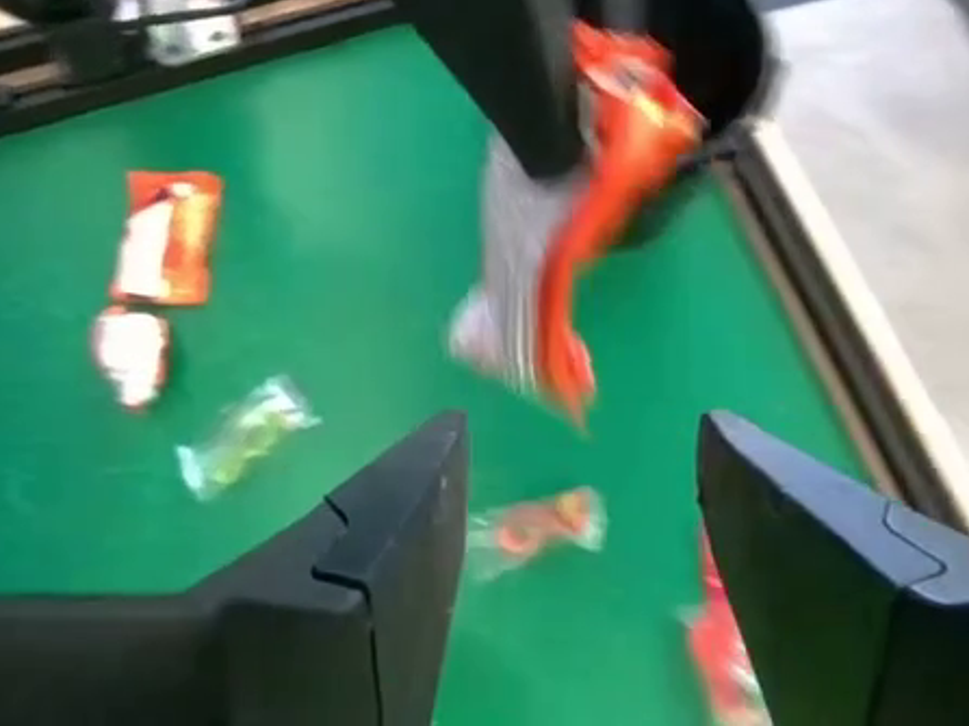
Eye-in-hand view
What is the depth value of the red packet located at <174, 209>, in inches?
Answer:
The camera is separated from the red packet located at <174, 209> by 16.8 inches.
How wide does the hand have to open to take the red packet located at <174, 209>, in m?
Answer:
A grasp on the red packet located at <174, 209> requires a jaw opening of about 0.049 metres.
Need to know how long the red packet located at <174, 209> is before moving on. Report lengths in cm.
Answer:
The estimate for the length of the red packet located at <174, 209> is 8.1 centimetres.
